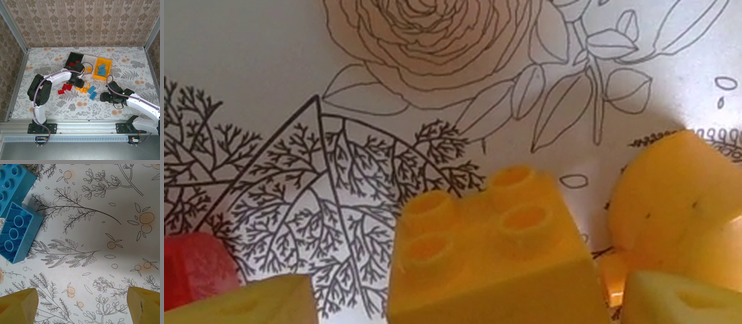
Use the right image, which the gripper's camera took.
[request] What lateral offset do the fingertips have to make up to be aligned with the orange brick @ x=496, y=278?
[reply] For the orange brick @ x=496, y=278: 0.3cm right.
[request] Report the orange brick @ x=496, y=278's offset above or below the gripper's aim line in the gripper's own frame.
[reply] Offset is 0.8cm up.
